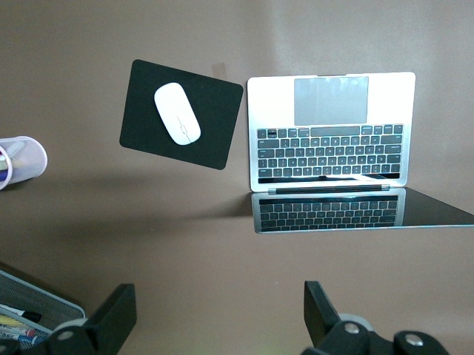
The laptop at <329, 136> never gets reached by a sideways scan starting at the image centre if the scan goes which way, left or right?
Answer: Left
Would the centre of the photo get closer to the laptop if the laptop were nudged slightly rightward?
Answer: No
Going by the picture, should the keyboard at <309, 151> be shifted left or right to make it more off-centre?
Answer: Right
